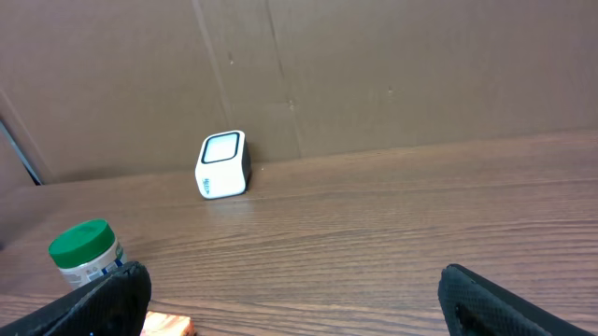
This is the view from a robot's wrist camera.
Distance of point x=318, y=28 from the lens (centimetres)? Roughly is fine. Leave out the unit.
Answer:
54
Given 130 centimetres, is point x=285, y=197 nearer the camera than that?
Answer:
Yes
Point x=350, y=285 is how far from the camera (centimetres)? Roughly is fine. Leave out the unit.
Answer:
32
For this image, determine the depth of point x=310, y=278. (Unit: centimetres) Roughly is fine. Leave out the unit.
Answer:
34
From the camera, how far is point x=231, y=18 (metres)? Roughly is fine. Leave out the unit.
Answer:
0.57
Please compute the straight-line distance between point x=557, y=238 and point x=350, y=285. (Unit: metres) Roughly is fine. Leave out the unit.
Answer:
0.23
